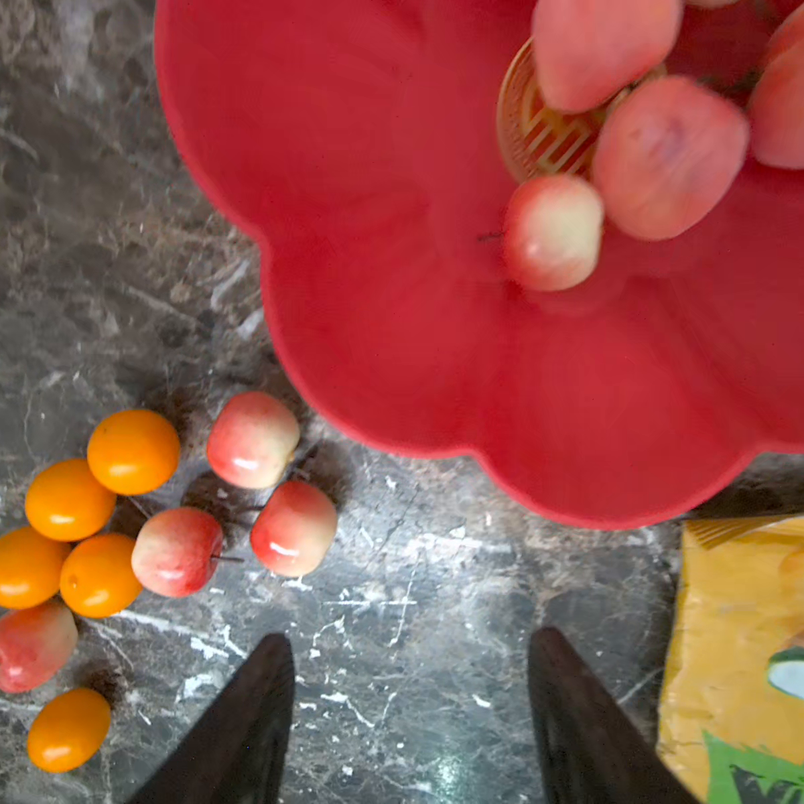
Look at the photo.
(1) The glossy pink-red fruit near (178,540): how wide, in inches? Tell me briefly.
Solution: Around 1.3 in across.
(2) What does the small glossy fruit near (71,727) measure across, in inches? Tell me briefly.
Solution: Roughly 1.3 in.
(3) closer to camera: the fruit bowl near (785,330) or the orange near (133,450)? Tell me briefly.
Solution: The fruit bowl, I think.
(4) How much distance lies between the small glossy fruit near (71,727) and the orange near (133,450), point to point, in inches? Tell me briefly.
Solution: Estimated: 5.7 in.
